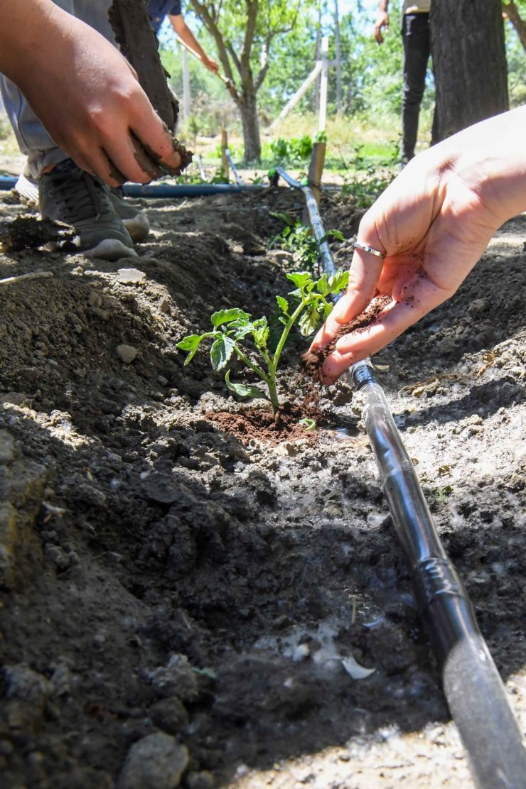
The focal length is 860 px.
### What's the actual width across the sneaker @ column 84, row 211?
It measures about 0.09 m.

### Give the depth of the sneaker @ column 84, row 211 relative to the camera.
The depth is 1.45 m.

